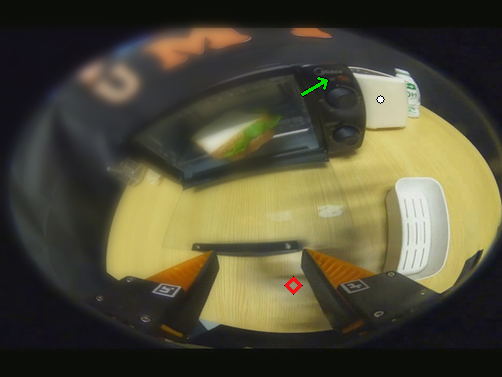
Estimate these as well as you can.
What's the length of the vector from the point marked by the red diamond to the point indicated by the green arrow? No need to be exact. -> 0.27 meters
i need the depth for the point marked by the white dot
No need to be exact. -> 0.19 meters
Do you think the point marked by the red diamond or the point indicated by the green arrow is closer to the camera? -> the point indicated by the green arrow
